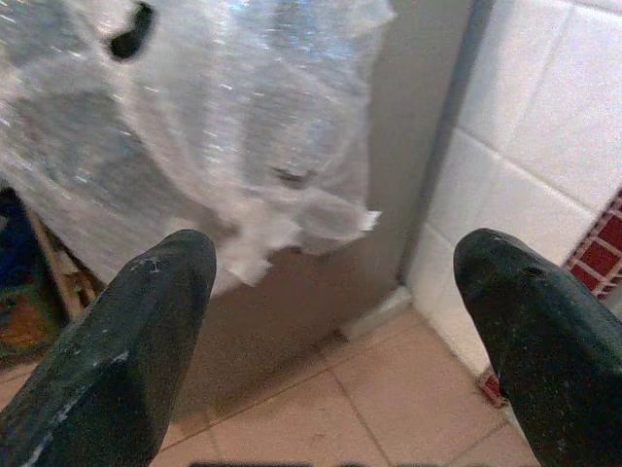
- the camera and the point at x=446, y=219 more than 2 m apart?
= no
- Which one is farther, camera-wise: the point at x=595, y=121 or the point at x=155, y=31?
= point at x=595, y=121
- camera to the point at x=156, y=340 distance pls
Measure in metres. Leave out the unit.
= 0.067
- Could you estimate how far the point at x=268, y=21 is from the camera? Measure in metres. Leave out the unit.
= 0.327
